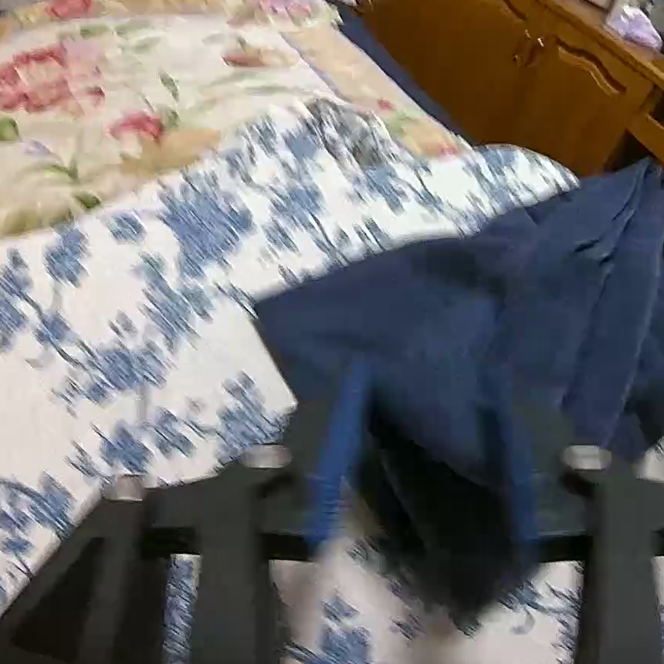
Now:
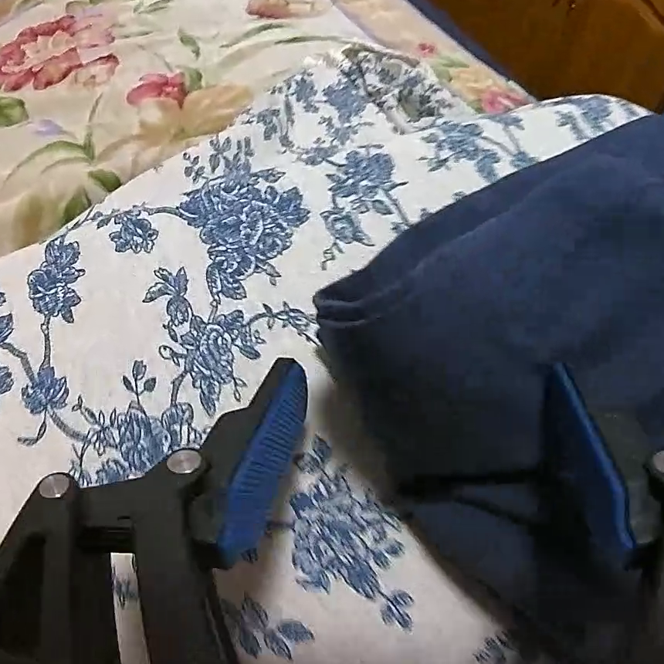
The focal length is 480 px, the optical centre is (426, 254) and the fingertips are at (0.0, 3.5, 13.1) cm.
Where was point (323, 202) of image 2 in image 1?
[266, 220]
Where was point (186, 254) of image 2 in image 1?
[163, 245]
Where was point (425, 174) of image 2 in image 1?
[346, 205]
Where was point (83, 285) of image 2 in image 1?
[86, 259]
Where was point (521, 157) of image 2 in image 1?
[426, 196]
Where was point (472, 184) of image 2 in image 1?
[382, 214]
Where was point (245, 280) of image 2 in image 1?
[205, 267]
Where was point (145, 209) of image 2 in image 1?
[133, 210]
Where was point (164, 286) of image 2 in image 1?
[146, 265]
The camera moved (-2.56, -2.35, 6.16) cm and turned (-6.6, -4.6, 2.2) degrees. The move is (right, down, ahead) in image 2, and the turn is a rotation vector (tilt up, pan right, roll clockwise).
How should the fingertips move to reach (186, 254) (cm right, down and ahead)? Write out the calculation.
In image 1: (163, 245)
Lens distortion: large, but it has little effect on this depth
Without the rotation = (163, 245) rotated by (6.6, 4.6, -2.2) degrees = (208, 200)
Shift in y = 200 − 254 = -54 px
Pixels from centre = 200 − 254 = -54 px
Depth = (focal length × move down − pixels from centre × move ahead) / shift = (480 × (-2.35) − (-54) × 6.16) / (-54) = (-1128 − (-332.64)) / (-54) = -795.36 / (-54) = 14.7 cm
Right of the camera ≈ -8.0 cm
Down from the camera ≈ 0.0 cm
From the fingertips = (right, down, depth) − fingertips = (-8.0, 0.0, 14.7) − (0.0, 3.5, 13.1) = (-8.0, -3.5, 1.6) cm
Is that point where the fingertips would close? no
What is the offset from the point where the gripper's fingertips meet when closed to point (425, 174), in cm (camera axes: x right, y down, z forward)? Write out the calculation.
In image 1: (346, 205)
Lens distortion: small
Without the rotation = (346, 205) rotated by (6.6, 4.6, -2.2) degrees = (381, 151)
Shift in x = 381 − 425 = -44 px
Pixels from centre = 381 − 426 = -45 px
Depth = (focal length × move right − pixels from centre × move ahead) / shift = (480 × (-2.56) − (-45) × 6.16) / (-44) = (-1228.8 − (-277.2)) / (-44) = -951.6 / (-44) = 21.6 cm
Right of the camera = (x − centre x) × depth / focal length = (425 − 426) × 21.6 / 480 = 0.0 cm
Down from the camera = (y − centre y) × depth / focal length = (174 − 254) × 21.6 / 480 = -3.6 cm
From the fingertips = (right, down, depth) − fingertips = (0.0, -3.6, 21.6) − (0.0, 3.5, 13.1) = (0.0, -7.1, 8.5) cm
Is that point where the fingertips would close? no
